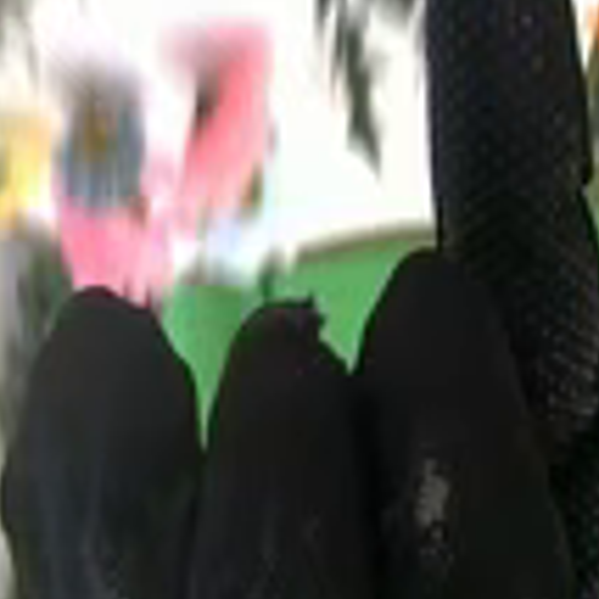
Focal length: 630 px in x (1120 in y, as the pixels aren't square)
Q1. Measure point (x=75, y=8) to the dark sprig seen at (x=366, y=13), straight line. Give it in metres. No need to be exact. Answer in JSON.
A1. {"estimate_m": 0.09}

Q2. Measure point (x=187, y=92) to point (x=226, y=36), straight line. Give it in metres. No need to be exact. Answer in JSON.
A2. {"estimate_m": 0.04}

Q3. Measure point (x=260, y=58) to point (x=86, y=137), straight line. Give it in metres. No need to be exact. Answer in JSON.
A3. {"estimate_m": 0.07}

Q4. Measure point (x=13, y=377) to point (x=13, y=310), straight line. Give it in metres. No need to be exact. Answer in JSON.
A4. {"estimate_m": 0.17}

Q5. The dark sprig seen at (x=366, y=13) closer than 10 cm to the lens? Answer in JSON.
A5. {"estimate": false}

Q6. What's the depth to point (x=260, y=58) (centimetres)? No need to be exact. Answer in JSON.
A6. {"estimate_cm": 24}

